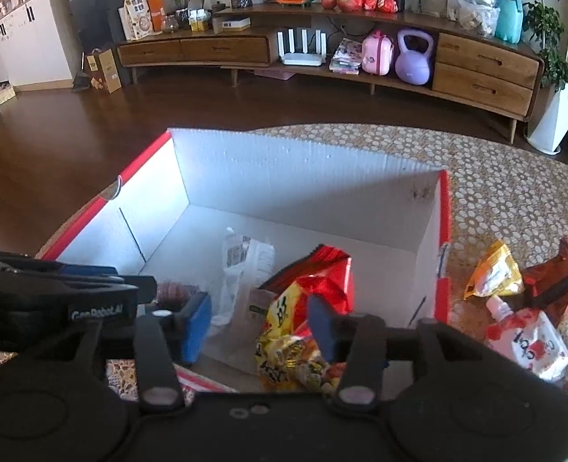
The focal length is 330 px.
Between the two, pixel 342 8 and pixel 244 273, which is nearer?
pixel 244 273

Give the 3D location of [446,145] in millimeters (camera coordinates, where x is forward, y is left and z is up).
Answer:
(472, -259, 133)

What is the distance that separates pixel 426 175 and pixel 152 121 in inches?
67.95

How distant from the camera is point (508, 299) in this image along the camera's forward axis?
279mm

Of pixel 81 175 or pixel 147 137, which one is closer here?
pixel 81 175

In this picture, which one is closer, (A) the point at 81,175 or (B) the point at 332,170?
(B) the point at 332,170

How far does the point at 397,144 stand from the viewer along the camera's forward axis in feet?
1.555

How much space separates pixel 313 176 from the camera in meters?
0.313

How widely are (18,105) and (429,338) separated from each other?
3758 millimetres

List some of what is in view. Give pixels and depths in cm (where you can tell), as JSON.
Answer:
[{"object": "brown packet", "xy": [563, 280]}, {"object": "yellow packet", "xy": [491, 271], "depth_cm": 27.1}, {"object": "low cabinet", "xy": [357, 52], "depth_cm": 148.1}, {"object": "box", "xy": [290, 173], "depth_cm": 31.8}, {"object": "barcode", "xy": [234, 256], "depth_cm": 29.7}]

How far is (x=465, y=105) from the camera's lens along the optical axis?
1543 millimetres

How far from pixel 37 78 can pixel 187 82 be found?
6.482 feet

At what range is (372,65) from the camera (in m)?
1.421

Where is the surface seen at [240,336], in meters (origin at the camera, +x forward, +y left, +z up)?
(0.245, 0.033, -0.080)

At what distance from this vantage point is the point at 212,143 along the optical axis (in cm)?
32.6

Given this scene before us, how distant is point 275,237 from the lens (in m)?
0.356

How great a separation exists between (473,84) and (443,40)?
24.7cm

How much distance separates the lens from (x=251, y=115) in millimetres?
1586
